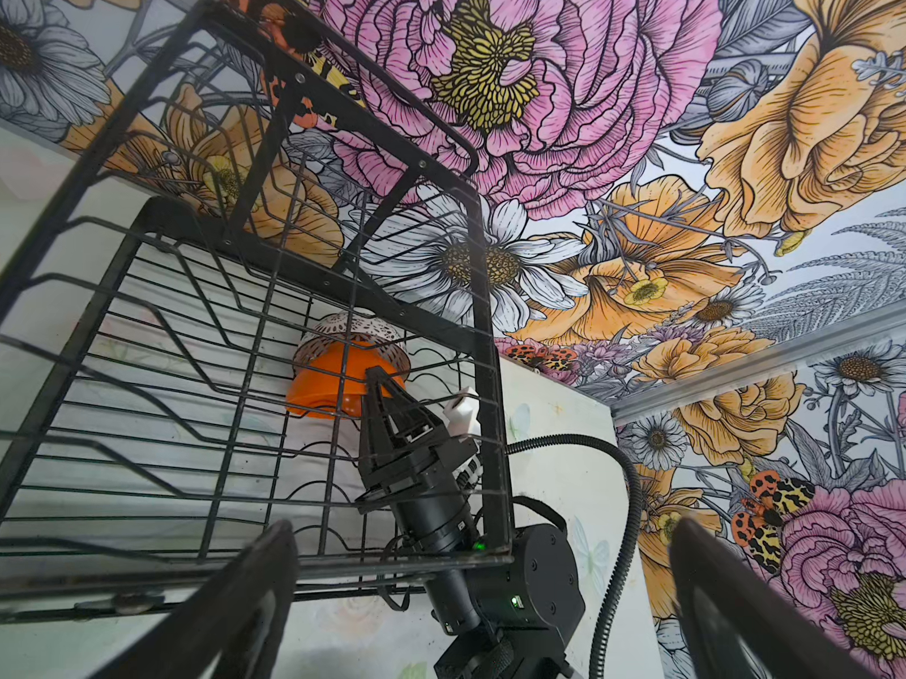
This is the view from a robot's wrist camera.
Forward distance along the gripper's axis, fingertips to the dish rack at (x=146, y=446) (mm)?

175 millimeters

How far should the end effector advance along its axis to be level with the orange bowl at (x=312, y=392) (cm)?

22.2 centimeters

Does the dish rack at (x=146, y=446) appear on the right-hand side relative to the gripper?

no

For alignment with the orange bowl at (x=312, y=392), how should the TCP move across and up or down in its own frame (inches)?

left: 6.0 inches; down: 4.5 inches

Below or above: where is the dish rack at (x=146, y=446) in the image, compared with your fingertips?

above

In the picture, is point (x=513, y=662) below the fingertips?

yes

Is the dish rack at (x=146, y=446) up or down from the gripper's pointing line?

down

